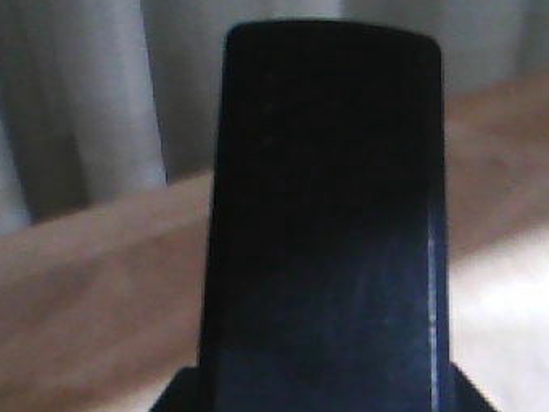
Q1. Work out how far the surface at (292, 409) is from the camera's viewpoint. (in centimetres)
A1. approx. 9.1 centimetres

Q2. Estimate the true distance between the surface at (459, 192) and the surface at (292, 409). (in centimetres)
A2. approx. 26.0 centimetres

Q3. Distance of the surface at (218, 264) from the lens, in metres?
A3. approx. 0.098 metres

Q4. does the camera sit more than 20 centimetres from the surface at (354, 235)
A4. no

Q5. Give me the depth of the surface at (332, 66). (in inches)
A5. approx. 4.3 inches

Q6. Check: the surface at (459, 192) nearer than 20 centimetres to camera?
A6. no

